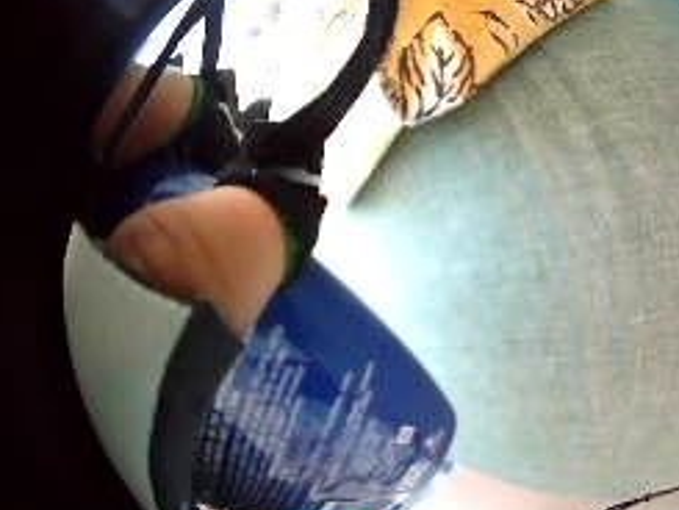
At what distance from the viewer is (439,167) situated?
0.11m

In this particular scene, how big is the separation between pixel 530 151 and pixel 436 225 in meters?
0.07

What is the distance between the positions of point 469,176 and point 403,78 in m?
0.06

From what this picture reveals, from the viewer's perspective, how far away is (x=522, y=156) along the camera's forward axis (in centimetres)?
6.7

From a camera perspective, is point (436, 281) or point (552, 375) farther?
point (436, 281)

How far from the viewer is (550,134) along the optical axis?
2.07 inches

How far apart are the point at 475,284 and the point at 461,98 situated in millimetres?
101

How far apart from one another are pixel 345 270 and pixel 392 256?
0.239 feet

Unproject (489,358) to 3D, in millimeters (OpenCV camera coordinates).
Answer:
(90, 67, 99)

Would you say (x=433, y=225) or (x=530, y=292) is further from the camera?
(x=433, y=225)

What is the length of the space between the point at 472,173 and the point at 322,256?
19.5 cm

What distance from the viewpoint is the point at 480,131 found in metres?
0.08

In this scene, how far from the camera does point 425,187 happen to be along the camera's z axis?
12.3 centimetres

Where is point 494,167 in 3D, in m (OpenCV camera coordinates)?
(0.074, -0.046, 0.081)

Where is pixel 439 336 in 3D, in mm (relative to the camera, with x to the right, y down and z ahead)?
(70, 60, 133)

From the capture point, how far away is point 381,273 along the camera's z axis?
6.99 inches

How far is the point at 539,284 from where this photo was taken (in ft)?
0.23

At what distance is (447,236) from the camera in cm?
11.6

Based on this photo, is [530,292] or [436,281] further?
[436,281]

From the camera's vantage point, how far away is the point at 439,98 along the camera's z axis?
71mm
